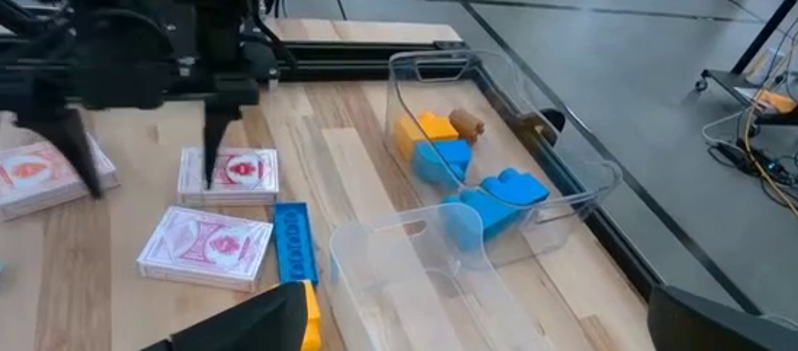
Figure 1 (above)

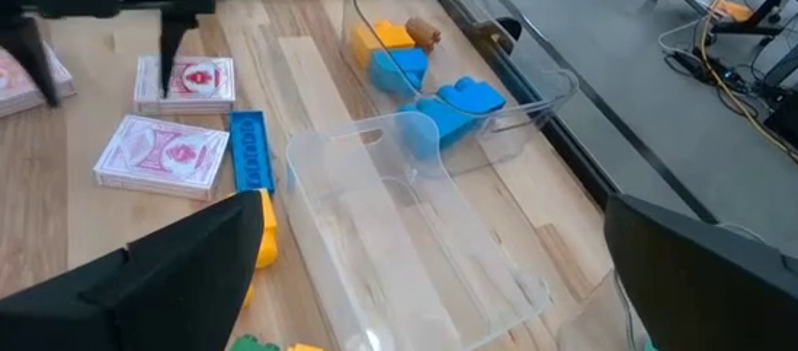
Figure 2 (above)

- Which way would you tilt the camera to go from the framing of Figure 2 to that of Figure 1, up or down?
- up
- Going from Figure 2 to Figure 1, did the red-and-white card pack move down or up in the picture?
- down
